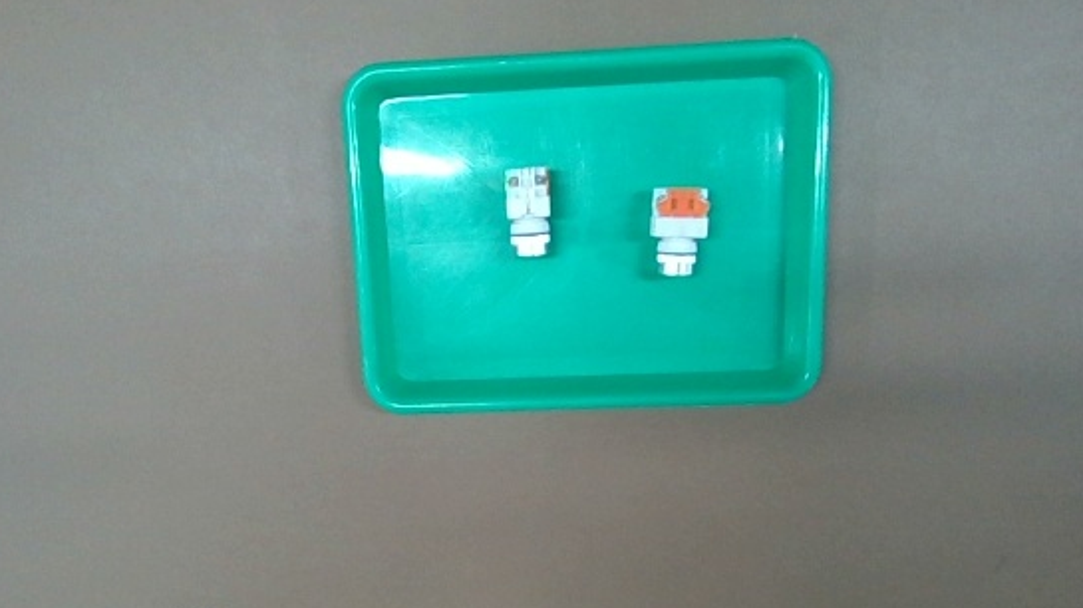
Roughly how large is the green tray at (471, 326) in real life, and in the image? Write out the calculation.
True size ≈ 33.4 cm
Opposite edges: (356, 241), (825, 219)
Size in the image = √((825 - 356)² + (241 - 219)²) = 470 px
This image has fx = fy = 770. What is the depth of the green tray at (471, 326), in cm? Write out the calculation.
Distance = focal length × true size / size in the image = 770 × 33.4 / 470 = 54.7 cm
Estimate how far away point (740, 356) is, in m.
0.584
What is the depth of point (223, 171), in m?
0.580
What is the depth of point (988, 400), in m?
0.580
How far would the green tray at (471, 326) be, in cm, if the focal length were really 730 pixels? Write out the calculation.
Distance = focal length × true size / size in the image = 730 × 33.4 / 470 = 51.9 cm
